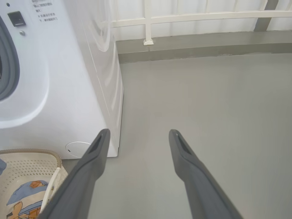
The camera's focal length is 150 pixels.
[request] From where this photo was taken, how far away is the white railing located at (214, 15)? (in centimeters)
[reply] I'd estimate 106.7 centimeters.
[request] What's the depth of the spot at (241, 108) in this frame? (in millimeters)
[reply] It's 721 millimeters away.
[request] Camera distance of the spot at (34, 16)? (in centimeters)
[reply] About 23.2 centimeters from the camera.
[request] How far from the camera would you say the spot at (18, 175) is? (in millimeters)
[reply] The spot at (18, 175) sits about 486 millimeters away.
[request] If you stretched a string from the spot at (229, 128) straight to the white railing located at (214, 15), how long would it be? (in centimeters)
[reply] Best guess: 83.6 centimeters.
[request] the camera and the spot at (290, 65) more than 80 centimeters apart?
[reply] yes
